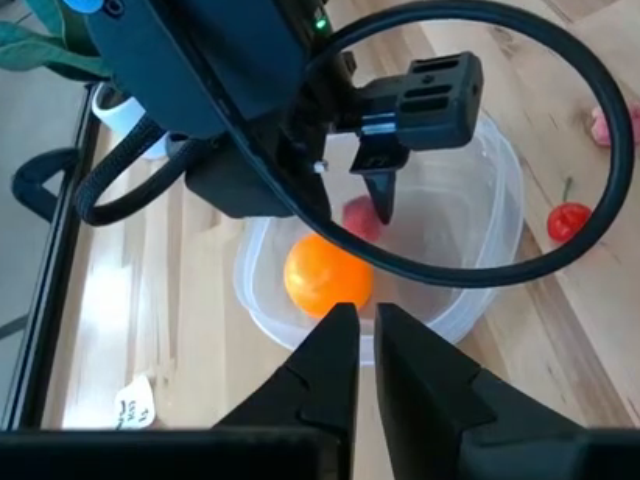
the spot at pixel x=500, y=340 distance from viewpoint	26.6 cm
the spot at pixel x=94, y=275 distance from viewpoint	47.6 cm
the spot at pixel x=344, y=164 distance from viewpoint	36.9 cm
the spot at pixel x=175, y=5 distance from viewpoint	14.3 cm
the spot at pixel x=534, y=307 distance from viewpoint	26.7 cm
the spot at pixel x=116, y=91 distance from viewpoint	50.8 cm
